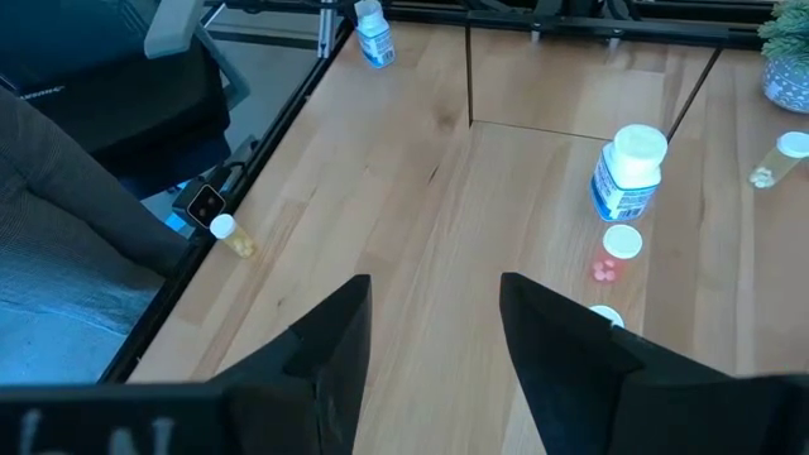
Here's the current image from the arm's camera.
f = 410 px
Input: When listing objects in order starting from the image's right edge, does the small pink bottle @ [622, 244] come after or before the gripper?
Output: Before
Input: Turning the photo 90 degrees so its left edge becomes the bottom, would the white blue-labelled bottle @ [625, 182] be above or below the gripper?
Output: Above
